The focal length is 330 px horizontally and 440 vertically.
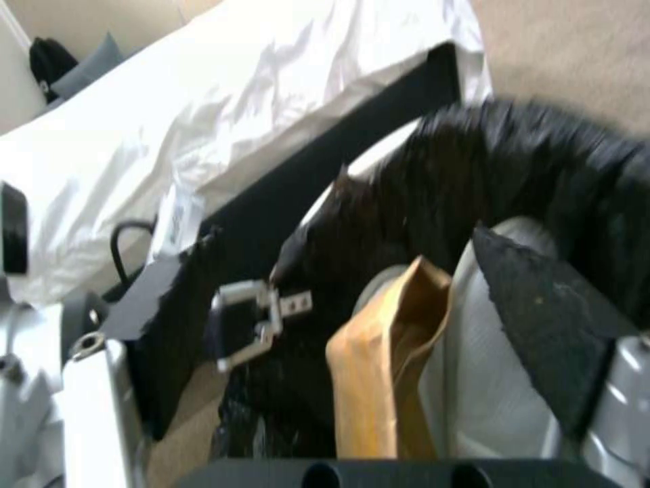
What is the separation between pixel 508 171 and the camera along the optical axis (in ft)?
0.633

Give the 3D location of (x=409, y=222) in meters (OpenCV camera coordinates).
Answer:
(0.063, -0.013, 0.245)

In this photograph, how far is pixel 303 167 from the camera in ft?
2.317

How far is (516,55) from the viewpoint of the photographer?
1.273 m

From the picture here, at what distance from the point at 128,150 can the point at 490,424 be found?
1.923ft

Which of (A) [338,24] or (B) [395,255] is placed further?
(A) [338,24]

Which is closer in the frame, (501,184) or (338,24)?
(501,184)

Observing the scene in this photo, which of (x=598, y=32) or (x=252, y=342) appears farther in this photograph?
(x=598, y=32)

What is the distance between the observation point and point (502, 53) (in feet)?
4.353

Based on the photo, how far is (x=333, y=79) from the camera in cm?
63.4

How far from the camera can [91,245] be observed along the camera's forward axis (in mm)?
549

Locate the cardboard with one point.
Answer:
(386, 366)

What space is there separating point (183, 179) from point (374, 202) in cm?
45.0

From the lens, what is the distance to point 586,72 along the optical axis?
102.0 cm

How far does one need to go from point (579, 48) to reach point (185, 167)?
1.304 m

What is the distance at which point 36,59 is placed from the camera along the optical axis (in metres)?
2.343

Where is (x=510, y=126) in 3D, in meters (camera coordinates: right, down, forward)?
(0.107, -0.052, 0.189)

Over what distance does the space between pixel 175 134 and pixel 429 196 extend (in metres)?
0.486
